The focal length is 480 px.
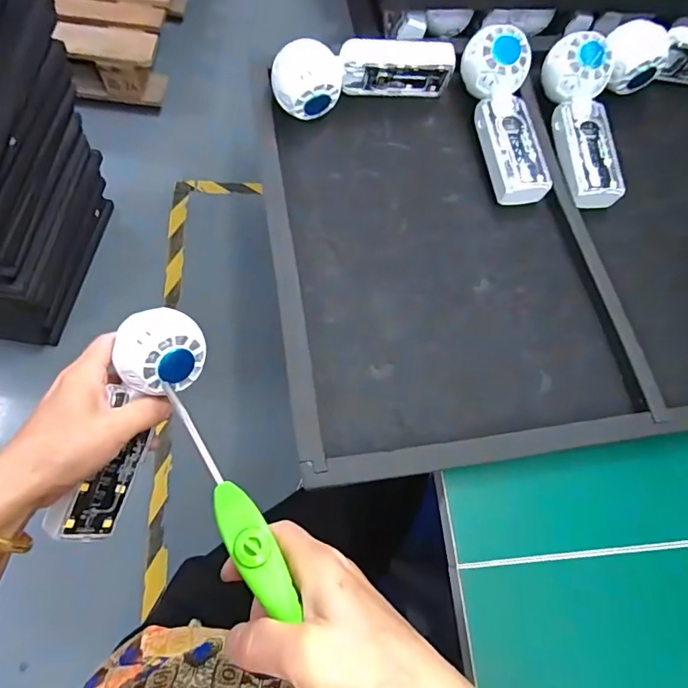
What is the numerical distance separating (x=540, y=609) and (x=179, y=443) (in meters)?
0.826

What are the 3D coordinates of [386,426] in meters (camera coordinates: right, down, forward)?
(0.032, 0.063, 0.359)

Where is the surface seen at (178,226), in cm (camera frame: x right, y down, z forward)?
(-46.1, -32.8, 132.3)

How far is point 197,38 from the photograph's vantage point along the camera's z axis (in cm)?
169.3

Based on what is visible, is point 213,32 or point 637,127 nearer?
point 637,127

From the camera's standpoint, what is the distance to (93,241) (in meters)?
1.255

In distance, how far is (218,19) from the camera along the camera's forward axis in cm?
180.0

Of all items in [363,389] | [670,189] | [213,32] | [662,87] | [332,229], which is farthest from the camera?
[213,32]

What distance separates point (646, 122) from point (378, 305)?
392 mm

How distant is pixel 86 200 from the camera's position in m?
1.196

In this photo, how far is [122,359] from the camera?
33.1 centimetres

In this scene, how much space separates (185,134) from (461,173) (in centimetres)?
124.3

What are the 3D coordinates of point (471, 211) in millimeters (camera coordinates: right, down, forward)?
(122, -126, 452)

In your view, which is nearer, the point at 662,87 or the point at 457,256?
the point at 457,256

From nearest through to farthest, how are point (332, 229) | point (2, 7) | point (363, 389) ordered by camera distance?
point (363, 389) < point (332, 229) < point (2, 7)

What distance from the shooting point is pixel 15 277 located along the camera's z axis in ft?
3.093

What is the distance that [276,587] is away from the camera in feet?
0.753

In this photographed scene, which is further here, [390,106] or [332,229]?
[390,106]

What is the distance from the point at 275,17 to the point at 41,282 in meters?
1.565

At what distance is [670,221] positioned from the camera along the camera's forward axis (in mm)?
464

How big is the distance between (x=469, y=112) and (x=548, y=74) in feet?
0.274

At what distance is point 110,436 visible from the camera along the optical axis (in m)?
0.308

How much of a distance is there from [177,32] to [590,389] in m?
1.887
